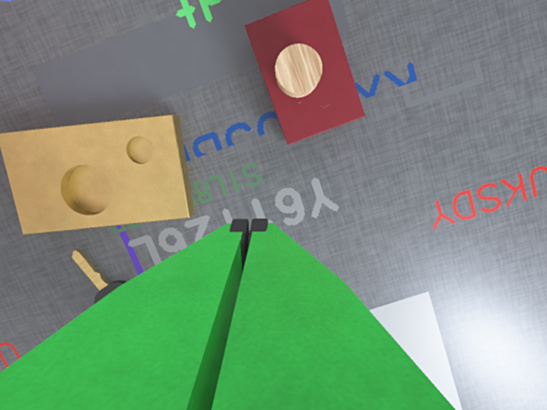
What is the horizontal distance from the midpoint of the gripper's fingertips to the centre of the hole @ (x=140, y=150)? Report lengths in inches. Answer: 3.0
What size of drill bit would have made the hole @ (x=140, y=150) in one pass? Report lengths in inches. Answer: 0.6
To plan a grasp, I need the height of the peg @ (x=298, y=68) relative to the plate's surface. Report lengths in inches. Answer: 0.7
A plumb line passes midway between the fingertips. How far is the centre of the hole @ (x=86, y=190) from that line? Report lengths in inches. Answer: 4.1
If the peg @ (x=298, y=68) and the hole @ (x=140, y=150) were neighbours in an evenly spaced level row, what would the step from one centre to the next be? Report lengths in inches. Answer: 3.8
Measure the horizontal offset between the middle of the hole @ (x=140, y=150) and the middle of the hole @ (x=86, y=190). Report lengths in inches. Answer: 1.6
